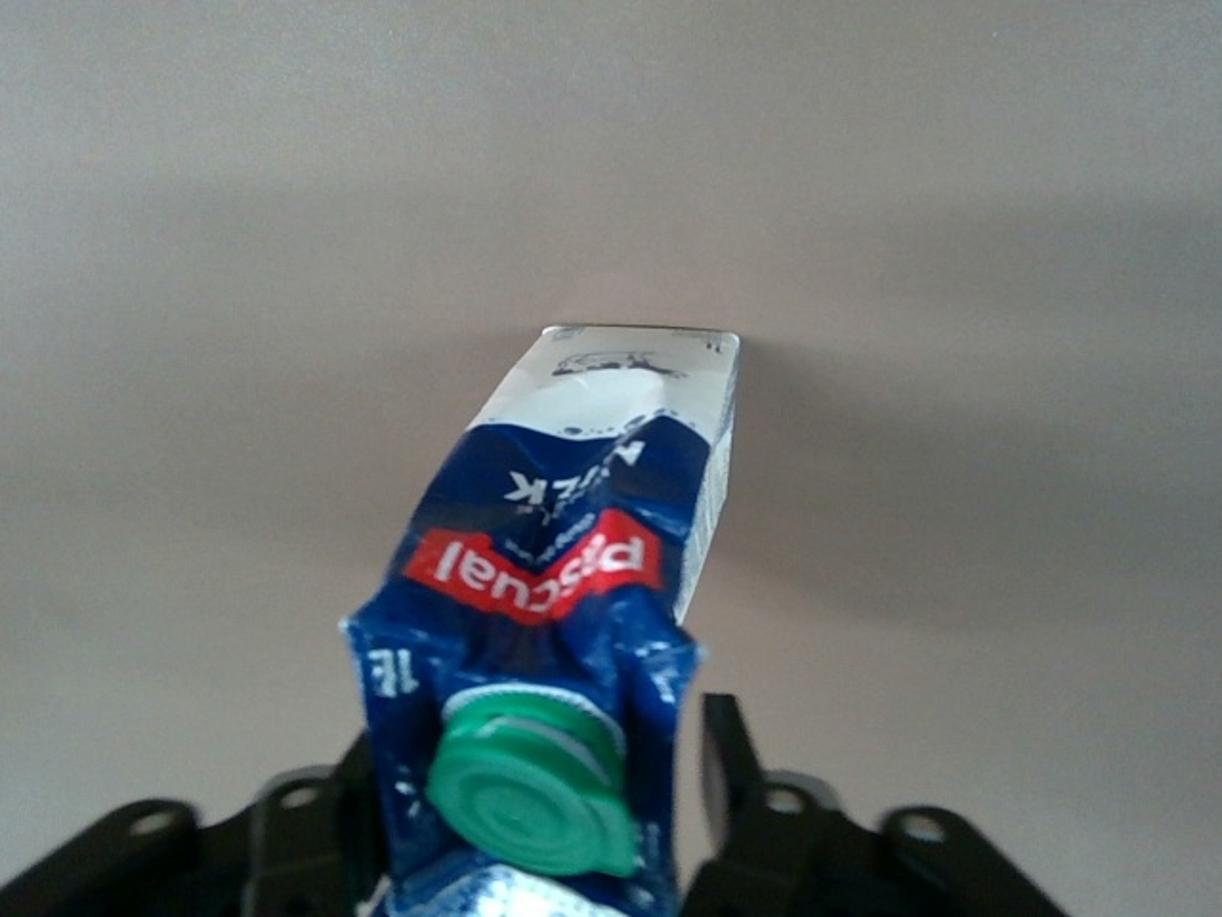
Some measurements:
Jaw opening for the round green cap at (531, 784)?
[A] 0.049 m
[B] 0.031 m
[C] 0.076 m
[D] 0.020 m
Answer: [B]
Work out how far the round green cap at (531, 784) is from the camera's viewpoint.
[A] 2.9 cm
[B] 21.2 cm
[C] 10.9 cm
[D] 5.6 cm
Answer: [C]
